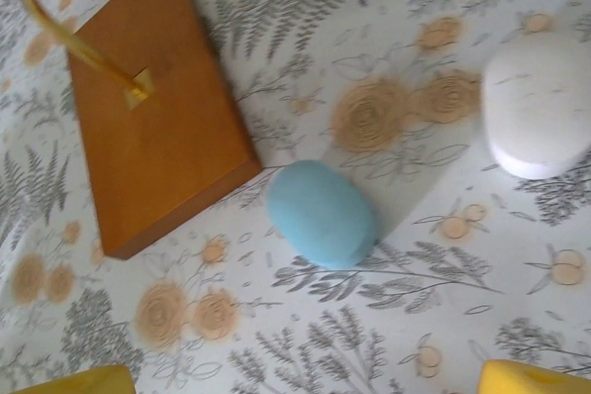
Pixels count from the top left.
**How far is it, along the gripper's heading, from the fingertips to the closed light blue pebble-shaped case at x=321, y=212 in centimeters? Leave out the unit.**
9.9

**To get the white pebble-shaped case at x=542, y=102 straight ahead of the gripper, up or down in its camera view?**
up

**Align with the white pebble-shaped case at x=542, y=102: left or right?**
right

**Relative to the claw's center line in the wrist camera, how far up or down is the closed light blue pebble-shaped case at x=321, y=212 in centimeters?**
up 0.5

**What distance along the pointing axis separates the jaws from the white pebble-shaped case at x=542, y=102 in centimeters? Leave out the unit.**
9.0

